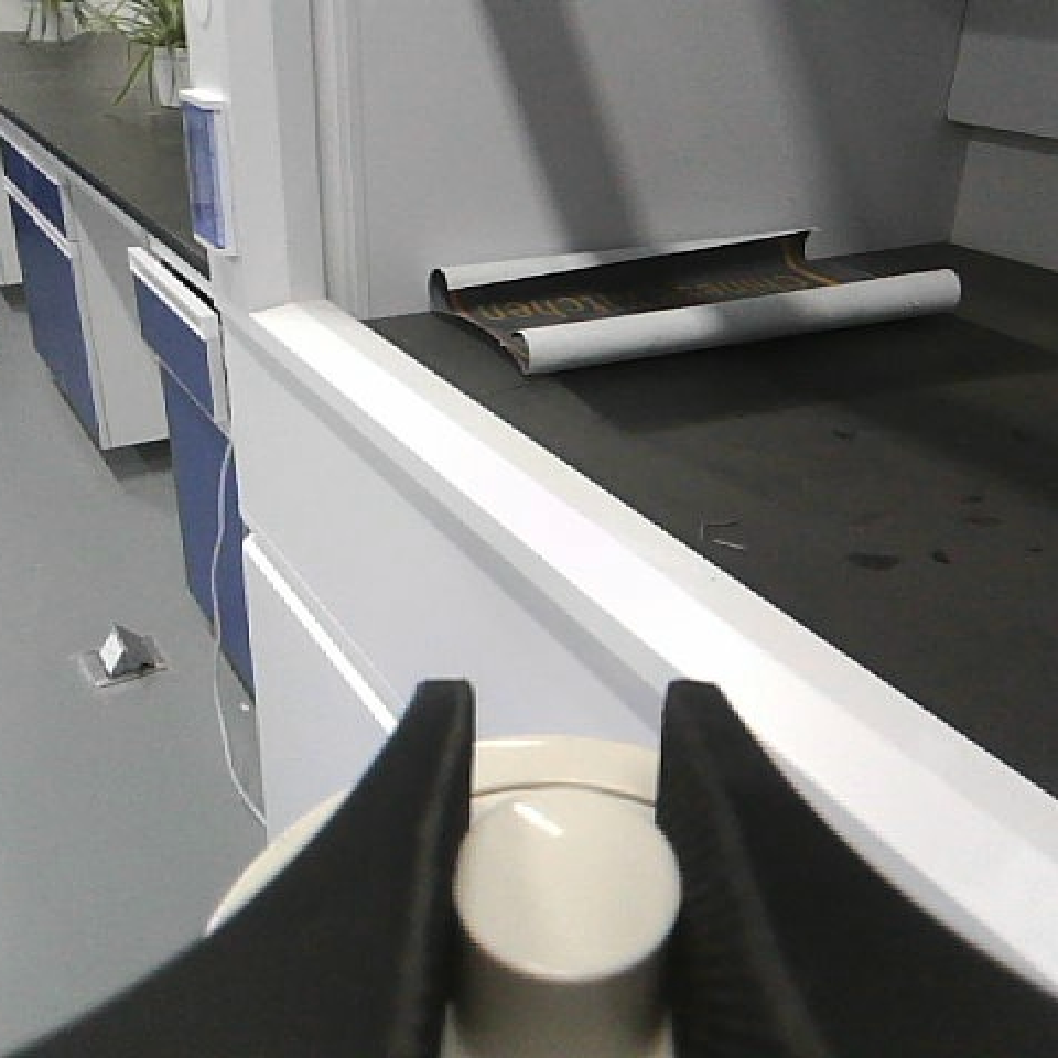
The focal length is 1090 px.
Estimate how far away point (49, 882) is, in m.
1.436
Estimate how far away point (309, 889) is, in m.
0.077
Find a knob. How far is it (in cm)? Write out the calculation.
Position in the image: (563, 895)
Endpoints: (461, 921), (670, 924)
Span in pixels = sqrt((670 - 461)^2 + (924 - 921)^2) = 209 px
Actual span ≈ 1.5 cm
Distance from the camera = focal length * actual span / span in pixels = 1090 * 1.5 / 209 = 7.8 cm
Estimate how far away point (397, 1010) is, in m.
0.062
